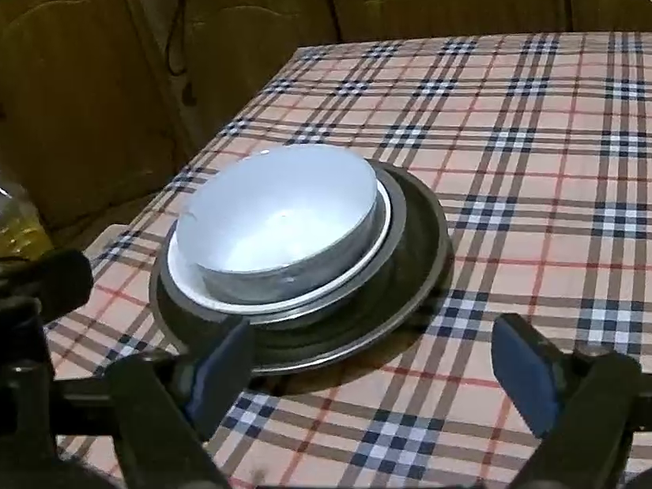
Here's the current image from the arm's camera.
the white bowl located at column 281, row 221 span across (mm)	126
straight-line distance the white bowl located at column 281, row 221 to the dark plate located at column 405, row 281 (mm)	96
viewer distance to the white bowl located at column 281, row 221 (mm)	402
